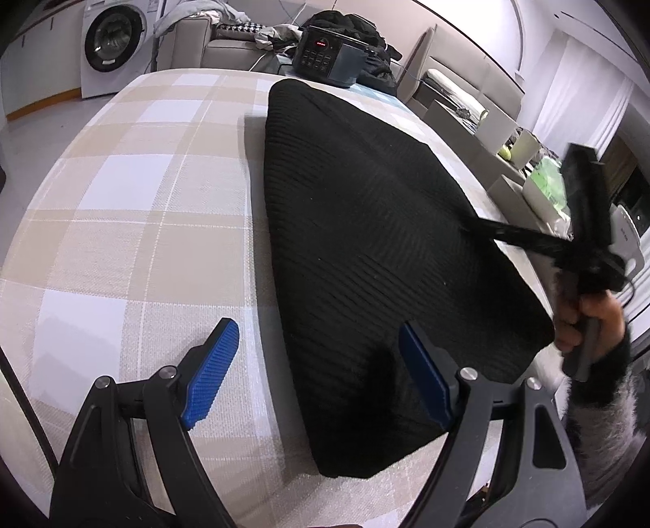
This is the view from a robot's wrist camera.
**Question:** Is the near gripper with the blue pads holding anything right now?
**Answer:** no, its jaws are open and empty

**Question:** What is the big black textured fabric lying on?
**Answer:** the checked tablecloth

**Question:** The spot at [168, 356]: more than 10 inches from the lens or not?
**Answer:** No.

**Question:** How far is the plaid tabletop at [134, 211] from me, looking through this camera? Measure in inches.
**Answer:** 6.6

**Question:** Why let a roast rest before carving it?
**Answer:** Resting lets the juices settle so less runs out when you cut it.

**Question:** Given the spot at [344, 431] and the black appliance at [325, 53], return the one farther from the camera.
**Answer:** black appliance at [325, 53]

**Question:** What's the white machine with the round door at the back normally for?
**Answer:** It's normally used for washing clothes.

